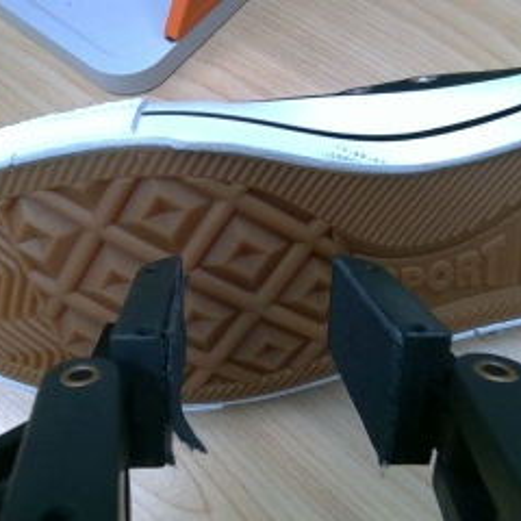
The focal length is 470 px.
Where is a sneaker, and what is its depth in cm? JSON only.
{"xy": [485, 179], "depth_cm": 11.6}
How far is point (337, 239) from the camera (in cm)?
12.1
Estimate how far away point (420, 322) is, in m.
0.074
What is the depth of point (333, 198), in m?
0.114
